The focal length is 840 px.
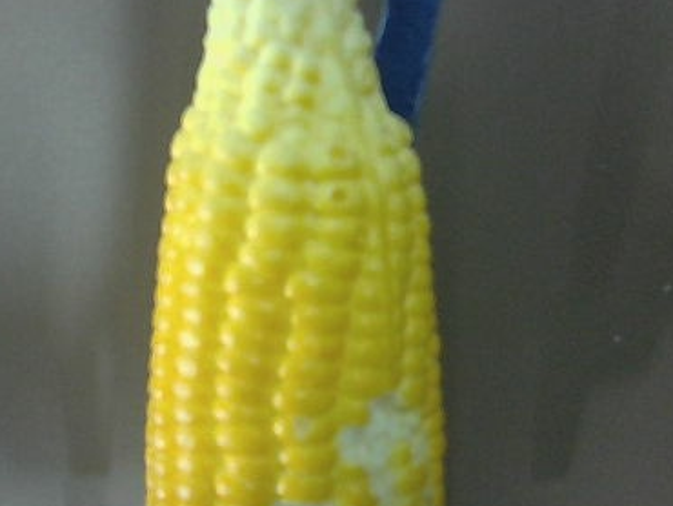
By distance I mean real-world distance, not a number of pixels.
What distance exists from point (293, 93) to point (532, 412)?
0.089 metres

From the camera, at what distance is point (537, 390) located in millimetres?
168

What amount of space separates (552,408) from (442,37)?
75 mm

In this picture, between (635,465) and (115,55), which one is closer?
(115,55)

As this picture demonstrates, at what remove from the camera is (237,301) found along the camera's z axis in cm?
11.2

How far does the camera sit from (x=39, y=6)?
0.139m

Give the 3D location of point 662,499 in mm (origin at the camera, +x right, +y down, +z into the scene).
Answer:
(66, 50, 178)

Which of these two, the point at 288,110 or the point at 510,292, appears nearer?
the point at 288,110

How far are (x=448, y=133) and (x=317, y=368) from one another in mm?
59

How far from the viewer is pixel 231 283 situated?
11.2 cm

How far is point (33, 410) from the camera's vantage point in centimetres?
15.7

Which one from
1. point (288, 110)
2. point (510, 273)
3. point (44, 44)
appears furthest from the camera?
point (510, 273)

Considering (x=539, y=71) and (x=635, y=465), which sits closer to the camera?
(x=539, y=71)

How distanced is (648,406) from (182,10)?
0.117 meters

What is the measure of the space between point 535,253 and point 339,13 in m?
0.066

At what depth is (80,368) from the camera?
156mm

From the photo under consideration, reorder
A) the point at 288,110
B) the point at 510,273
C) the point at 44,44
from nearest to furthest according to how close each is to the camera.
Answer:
1. the point at 288,110
2. the point at 44,44
3. the point at 510,273

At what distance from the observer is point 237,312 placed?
4.41 inches

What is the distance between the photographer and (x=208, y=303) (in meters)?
0.113

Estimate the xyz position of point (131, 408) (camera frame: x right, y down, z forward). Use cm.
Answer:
(-3.9, 3.0, 15.9)

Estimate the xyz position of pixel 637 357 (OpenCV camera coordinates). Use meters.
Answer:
(0.058, 0.020, 0.169)

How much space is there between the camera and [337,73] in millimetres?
115

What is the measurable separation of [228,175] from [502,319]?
0.073 metres
